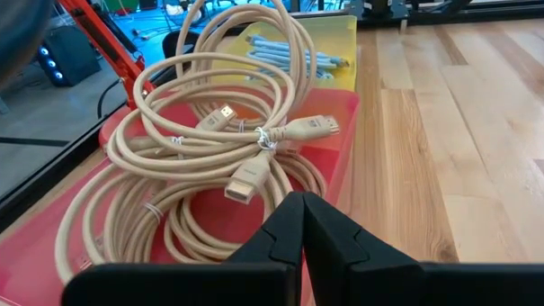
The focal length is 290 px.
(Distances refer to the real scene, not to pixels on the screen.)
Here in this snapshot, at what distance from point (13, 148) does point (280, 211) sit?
2.904m

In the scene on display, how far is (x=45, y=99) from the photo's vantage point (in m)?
2.932

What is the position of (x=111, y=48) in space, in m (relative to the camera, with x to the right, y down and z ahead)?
(-0.182, -0.118, 0.330)

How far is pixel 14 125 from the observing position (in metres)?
2.543

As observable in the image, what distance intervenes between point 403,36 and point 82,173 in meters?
0.596

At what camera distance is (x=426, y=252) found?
0.694 feet

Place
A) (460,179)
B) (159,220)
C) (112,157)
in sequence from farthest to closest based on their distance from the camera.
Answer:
(460,179), (159,220), (112,157)

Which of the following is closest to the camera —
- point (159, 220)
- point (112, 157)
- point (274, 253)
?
point (274, 253)

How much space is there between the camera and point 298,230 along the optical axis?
2.88 inches

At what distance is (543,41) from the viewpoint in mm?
471

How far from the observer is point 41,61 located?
2.996 m

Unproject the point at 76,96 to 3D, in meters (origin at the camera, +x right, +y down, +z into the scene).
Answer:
(-1.938, -0.558, 2.898)

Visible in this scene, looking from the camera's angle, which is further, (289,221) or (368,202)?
(368,202)

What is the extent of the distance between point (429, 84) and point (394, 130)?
133mm

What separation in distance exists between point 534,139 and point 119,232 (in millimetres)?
393

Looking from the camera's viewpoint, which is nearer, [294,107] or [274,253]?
[274,253]

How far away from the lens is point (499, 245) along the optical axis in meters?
0.208

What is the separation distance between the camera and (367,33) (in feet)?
2.011

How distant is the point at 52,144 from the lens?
7.242 feet

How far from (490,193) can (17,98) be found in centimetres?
402.1

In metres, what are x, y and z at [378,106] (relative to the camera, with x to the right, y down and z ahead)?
(0.139, -0.061, 0.380)

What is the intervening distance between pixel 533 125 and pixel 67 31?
3797mm

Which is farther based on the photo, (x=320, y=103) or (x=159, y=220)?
(x=320, y=103)
